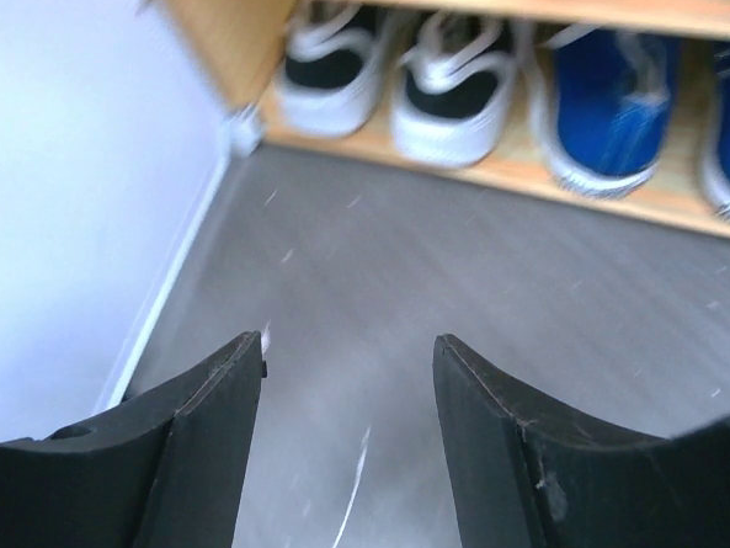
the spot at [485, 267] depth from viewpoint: 33.3 cm
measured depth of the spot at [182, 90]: 33.0 cm
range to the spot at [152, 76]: 30.2 cm
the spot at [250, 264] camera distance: 37.1 cm
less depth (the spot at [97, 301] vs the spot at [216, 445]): the spot at [216, 445]
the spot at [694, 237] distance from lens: 31.4 cm
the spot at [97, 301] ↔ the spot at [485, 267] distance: 25.4 cm
